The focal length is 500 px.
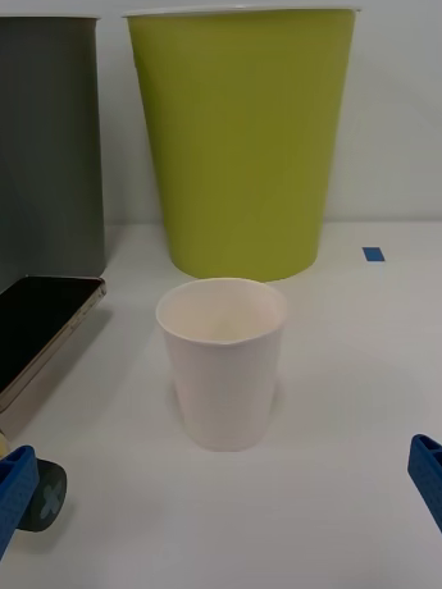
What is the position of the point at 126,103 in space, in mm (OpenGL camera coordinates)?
(-107, 216, -572)

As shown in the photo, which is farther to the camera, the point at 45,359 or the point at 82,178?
the point at 82,178

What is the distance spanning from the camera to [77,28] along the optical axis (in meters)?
0.386

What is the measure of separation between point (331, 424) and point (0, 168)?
0.305 meters

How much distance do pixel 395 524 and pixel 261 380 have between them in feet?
0.312

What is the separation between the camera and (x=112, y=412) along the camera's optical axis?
1.050ft

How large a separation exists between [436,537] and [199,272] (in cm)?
31.4

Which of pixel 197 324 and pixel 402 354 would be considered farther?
pixel 402 354

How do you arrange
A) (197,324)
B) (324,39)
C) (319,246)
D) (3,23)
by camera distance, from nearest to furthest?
(197,324), (3,23), (324,39), (319,246)

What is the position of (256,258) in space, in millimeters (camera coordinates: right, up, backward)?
(33, 33, -467)

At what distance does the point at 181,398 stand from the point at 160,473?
42 mm

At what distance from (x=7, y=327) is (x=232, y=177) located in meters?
0.214

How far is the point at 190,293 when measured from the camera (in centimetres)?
29.6

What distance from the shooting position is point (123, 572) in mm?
222

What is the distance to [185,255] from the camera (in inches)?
19.29

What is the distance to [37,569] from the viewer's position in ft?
0.738

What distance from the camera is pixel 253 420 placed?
0.278 metres

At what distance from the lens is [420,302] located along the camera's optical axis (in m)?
0.435

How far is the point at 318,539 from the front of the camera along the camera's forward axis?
234 mm

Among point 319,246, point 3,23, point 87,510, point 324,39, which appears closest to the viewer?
point 87,510

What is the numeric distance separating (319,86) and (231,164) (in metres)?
0.093

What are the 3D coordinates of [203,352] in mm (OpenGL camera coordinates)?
(-9, -28, -242)
